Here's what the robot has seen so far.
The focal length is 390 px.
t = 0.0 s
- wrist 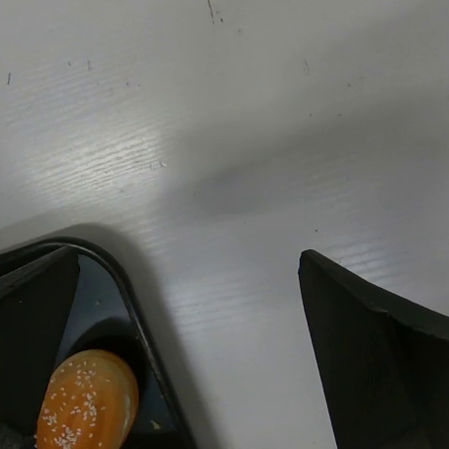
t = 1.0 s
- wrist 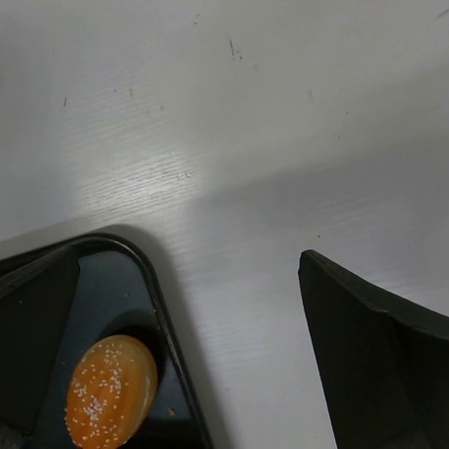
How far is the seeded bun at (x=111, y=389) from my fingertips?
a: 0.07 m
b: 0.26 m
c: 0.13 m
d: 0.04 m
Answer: c
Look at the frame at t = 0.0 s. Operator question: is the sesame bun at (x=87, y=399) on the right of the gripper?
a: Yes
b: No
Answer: b
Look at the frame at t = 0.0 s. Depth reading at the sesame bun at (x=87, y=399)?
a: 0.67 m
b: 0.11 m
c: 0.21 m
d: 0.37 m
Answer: c
